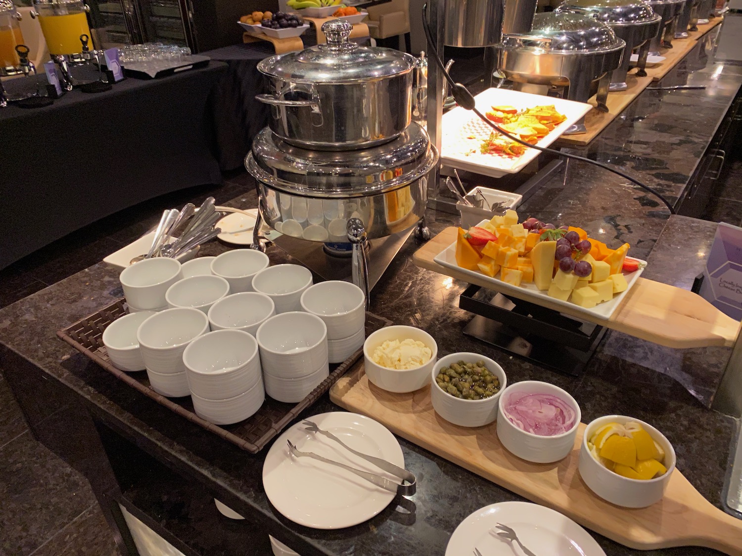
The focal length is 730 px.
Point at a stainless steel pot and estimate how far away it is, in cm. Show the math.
Position in the image: (339, 93)
Edge pixels: (257, 96), (410, 90)
Size in pixels = √((410 - 257)² + (96 - 90)²) = 153 px
Real size ≈ 27.6 cm
Distance = focal length · real size / size in pixels = 730 · 27.6 / 153 = 131.7 cm
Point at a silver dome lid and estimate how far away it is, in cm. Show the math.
Position in the image: (338, 59)
Edge pixels: (257, 65), (415, 58)
Size in pixels = √((415 - 257)² + (65 - 58)²) = 158 px
Real size ≈ 28.5 cm
Distance = focal length · real size / size in pixels = 730 · 28.5 / 158 = 131.7 cm
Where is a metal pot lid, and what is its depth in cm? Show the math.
Position in the image: (341, 165)
Edge pixels: (248, 170), (436, 161)
Size in pixels = √((436 - 248)² + (170 - 161)²) = 188 px
Real size ≈ 34.9 cm
Distance = focal length · real size / size in pixels = 730 · 34.9 / 188 = 135.5 cm
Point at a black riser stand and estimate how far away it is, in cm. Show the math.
Position in the image: (530, 330)
Edge pixels: (458, 303), (592, 354)
Size in pixels = √((592 - 458)² + (354 - 303)²) = 143 px
Real size ≈ 25.5 cm
Distance = focal length · real size / size in pixels = 730 · 25.5 / 143 = 130.2 cm
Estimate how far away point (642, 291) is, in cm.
129.7
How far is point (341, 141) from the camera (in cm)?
133.2
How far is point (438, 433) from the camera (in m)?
1.136
